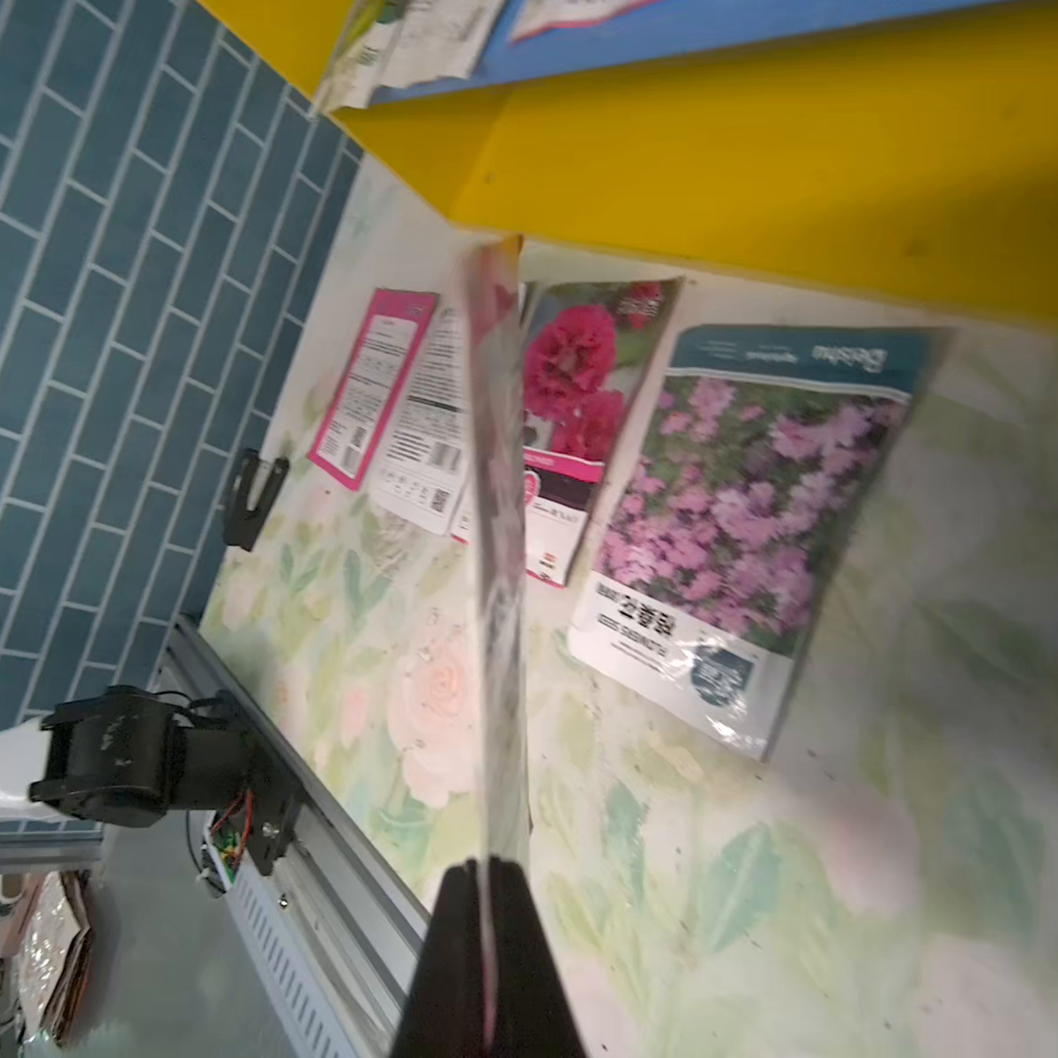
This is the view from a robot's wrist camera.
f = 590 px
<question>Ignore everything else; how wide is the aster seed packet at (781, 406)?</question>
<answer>It's about 10.4 cm across.</answer>
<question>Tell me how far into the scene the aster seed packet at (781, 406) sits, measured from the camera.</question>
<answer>Somewhere near 27.0 cm.</answer>
